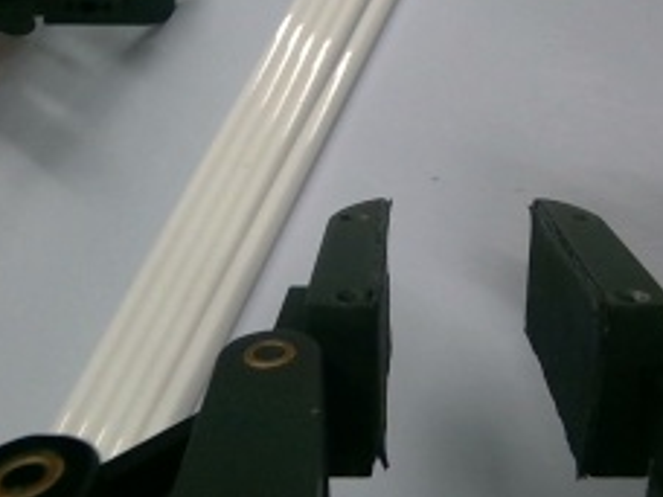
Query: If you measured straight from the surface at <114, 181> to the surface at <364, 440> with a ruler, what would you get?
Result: 15.3 cm
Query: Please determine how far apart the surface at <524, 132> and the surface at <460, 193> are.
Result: 2.0 cm
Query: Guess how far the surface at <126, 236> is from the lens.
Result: 19.5 cm
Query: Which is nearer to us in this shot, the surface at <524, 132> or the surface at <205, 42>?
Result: the surface at <524, 132>
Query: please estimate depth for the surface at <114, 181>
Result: 20.5 cm
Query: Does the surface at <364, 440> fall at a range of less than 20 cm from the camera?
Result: yes
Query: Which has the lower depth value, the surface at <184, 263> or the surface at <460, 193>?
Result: the surface at <460, 193>
